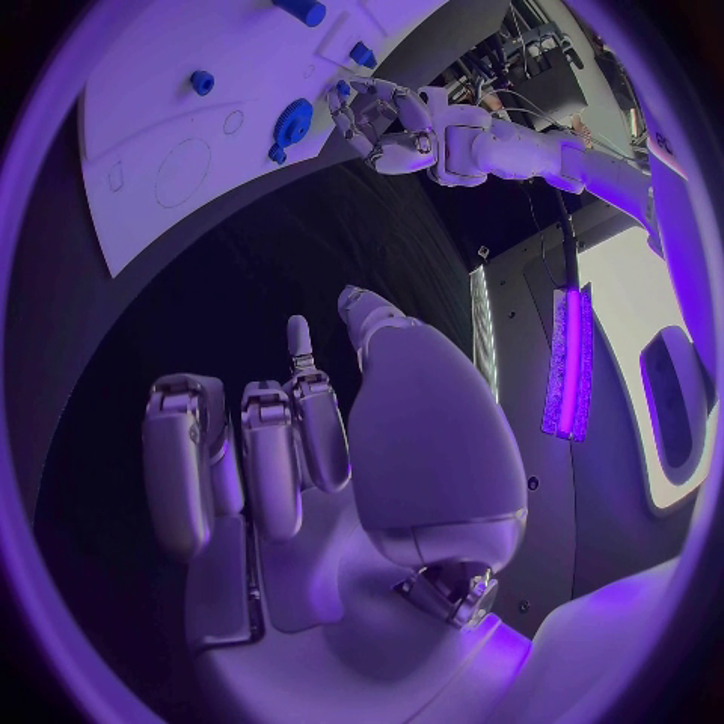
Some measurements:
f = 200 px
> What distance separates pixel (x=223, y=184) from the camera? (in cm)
18.4 cm
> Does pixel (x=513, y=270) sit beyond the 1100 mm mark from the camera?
Yes
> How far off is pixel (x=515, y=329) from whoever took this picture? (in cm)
190.4 cm
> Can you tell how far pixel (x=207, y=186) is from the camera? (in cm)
16.1 cm
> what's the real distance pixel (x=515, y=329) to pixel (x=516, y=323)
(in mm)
74 mm
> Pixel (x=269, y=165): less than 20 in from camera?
Yes
